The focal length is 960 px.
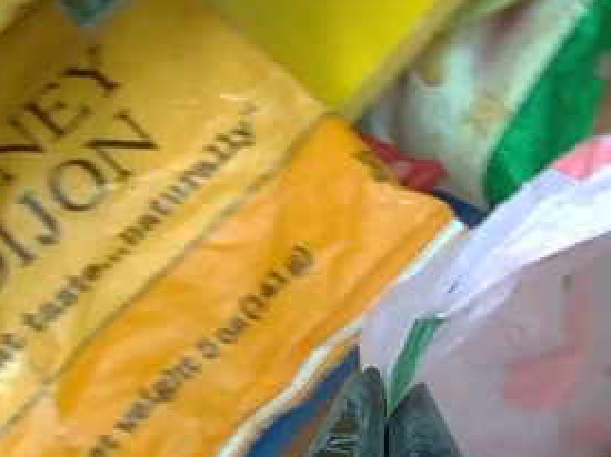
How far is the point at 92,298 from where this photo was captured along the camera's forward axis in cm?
29.1

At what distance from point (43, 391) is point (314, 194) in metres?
0.098

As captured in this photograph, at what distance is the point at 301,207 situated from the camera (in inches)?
11.25

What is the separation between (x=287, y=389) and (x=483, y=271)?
14.5cm

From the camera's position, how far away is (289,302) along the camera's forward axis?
0.277 meters

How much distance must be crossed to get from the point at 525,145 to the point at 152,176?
0.145 m

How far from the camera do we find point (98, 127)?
30.5 centimetres

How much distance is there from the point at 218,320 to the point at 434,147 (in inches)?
5.50

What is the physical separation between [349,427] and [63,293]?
0.634 ft

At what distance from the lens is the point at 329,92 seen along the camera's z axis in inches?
13.66

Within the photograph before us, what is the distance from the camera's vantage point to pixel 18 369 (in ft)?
0.941

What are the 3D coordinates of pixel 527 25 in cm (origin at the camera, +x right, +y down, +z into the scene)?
(8.8, -8.0, 37.6)

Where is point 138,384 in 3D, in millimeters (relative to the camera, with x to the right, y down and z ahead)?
(-47, 45, 277)

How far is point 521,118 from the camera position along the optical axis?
36.3cm

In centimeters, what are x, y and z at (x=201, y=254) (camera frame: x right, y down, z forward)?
(-3.0, 0.8, 29.0)

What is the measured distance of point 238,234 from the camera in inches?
11.40

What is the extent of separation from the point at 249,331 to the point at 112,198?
6.1cm

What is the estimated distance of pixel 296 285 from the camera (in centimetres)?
27.8
